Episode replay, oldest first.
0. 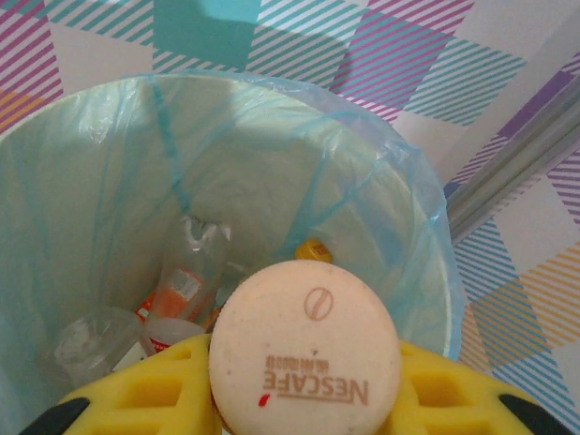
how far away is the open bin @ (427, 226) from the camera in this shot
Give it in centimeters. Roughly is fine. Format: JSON {"value_cm": 24}
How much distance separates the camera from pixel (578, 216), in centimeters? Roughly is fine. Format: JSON {"value_cm": 39}
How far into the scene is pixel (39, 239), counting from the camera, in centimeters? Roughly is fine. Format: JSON {"value_cm": 23}
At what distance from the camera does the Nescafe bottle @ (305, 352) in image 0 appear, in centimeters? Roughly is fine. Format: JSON {"value_cm": 6}
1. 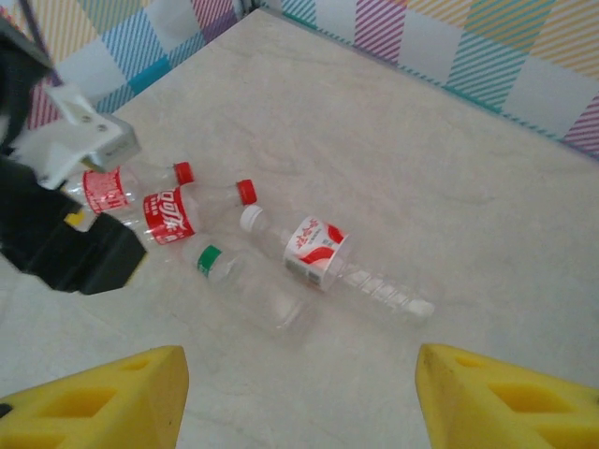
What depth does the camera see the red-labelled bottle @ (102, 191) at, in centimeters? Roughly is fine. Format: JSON {"value_cm": 45}
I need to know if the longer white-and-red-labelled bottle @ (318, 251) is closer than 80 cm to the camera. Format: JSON {"value": true}
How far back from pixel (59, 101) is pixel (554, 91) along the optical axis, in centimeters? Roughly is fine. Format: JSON {"value_cm": 17}
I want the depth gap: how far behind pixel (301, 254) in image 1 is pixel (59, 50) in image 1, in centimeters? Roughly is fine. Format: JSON {"value_cm": 18}
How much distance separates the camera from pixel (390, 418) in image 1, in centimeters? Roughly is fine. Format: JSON {"value_cm": 34}
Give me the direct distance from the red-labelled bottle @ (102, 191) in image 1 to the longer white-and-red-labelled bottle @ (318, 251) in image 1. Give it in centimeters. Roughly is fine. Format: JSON {"value_cm": 28}
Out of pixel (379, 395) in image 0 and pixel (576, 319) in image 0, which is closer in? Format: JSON {"value": "pixel (379, 395) in image 0"}
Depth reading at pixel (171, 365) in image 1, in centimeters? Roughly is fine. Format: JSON {"value_cm": 8}
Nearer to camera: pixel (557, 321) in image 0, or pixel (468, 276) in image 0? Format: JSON {"value": "pixel (557, 321) in image 0"}
